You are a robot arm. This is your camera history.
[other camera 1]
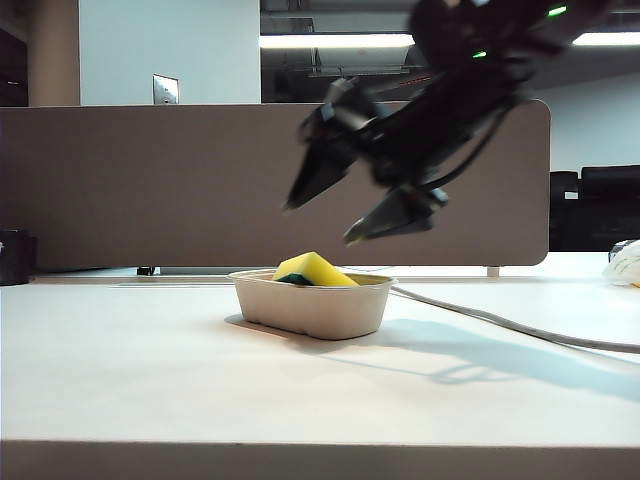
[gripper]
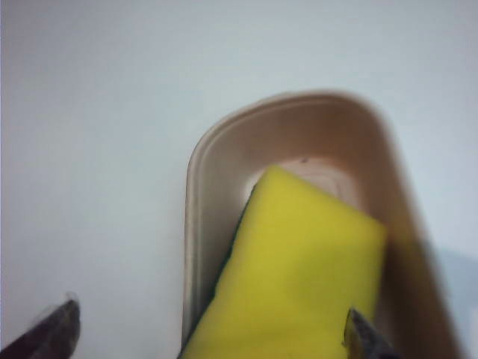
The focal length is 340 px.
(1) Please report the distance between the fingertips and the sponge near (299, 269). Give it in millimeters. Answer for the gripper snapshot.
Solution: 66
